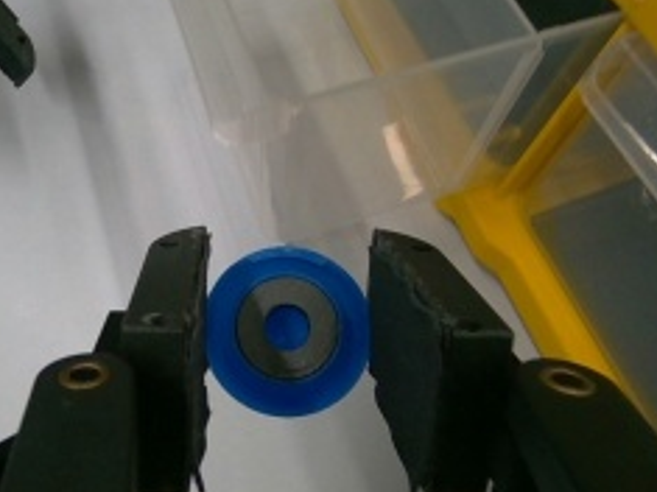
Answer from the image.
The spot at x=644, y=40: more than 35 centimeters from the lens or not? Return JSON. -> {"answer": false}
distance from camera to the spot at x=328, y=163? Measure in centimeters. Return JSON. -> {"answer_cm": 17.1}
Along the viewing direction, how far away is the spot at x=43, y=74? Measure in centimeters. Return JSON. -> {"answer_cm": 25.3}
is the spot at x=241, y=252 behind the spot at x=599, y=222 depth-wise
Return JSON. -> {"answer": true}
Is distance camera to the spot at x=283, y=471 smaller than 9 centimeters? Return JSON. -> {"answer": false}
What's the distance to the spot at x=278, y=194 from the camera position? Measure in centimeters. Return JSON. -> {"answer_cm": 17.7}
